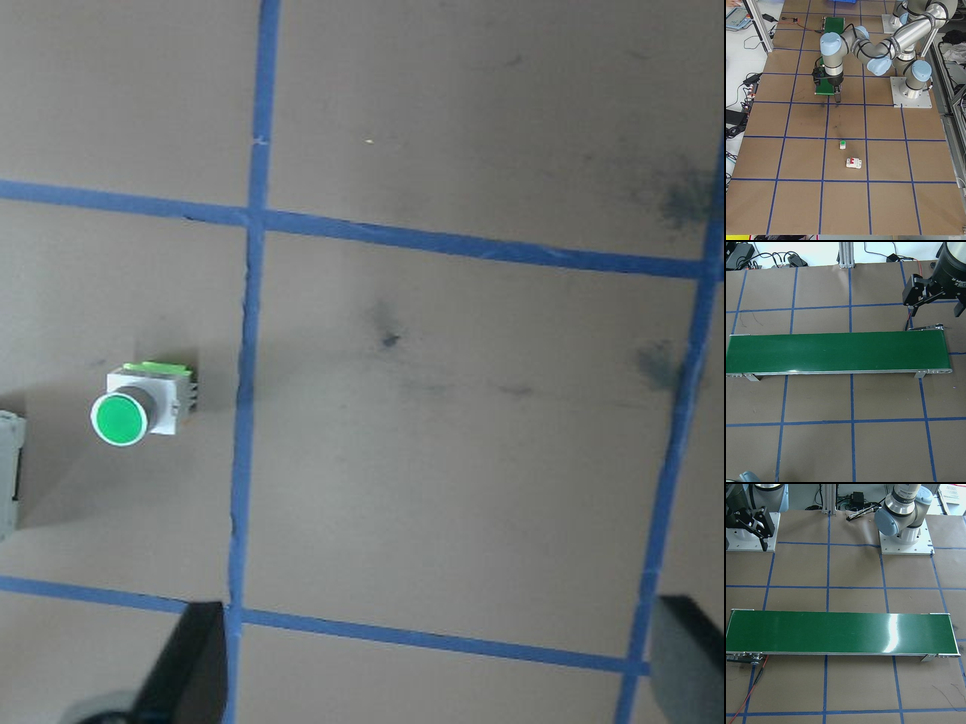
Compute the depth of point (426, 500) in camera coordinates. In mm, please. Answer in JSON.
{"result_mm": 405}
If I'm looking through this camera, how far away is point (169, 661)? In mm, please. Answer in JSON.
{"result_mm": 121}
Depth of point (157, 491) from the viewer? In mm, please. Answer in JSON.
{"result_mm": 419}
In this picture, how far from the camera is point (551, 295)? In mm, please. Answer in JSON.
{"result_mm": 374}
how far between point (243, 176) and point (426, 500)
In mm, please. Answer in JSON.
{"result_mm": 208}
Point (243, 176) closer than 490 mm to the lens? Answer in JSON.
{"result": true}
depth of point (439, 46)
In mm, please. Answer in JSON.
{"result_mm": 354}
